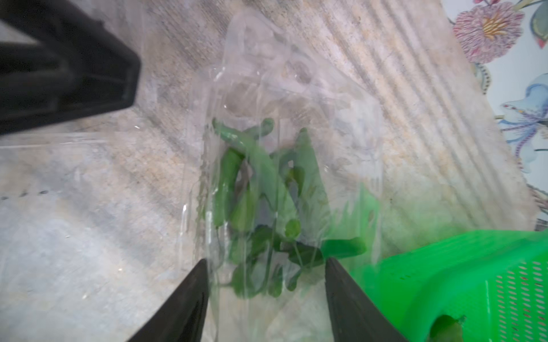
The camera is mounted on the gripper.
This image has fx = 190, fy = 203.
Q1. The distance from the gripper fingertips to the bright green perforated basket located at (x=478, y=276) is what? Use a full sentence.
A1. The bright green perforated basket located at (x=478, y=276) sits 17.0 cm from the gripper's fingertips.

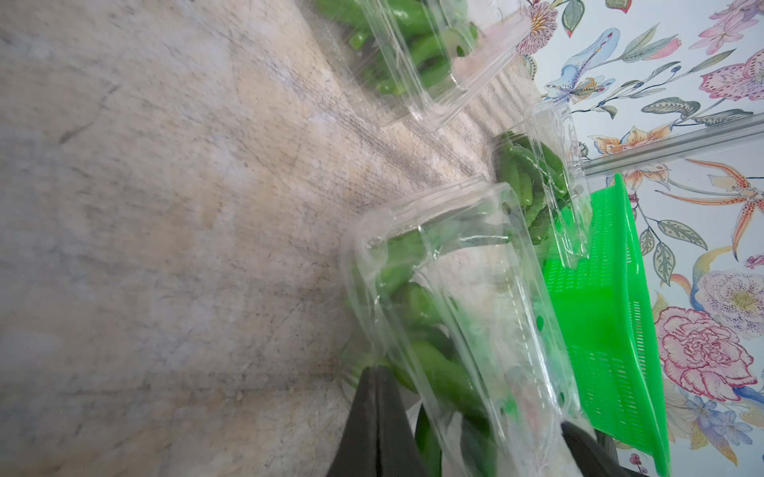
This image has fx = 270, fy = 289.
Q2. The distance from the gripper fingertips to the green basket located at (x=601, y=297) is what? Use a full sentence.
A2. The green basket located at (x=601, y=297) sits 30.5 cm from the gripper's fingertips.

